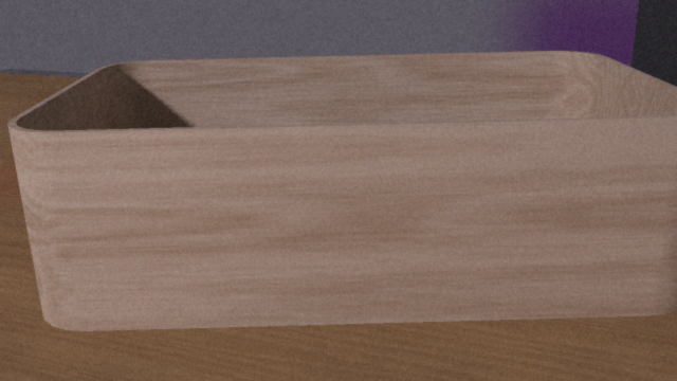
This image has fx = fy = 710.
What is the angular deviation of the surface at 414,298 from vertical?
0°.
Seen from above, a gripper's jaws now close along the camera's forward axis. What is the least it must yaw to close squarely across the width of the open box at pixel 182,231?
1°.
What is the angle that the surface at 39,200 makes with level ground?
90°.
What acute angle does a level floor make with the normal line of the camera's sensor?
20°.
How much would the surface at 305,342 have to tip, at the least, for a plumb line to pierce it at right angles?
0°.
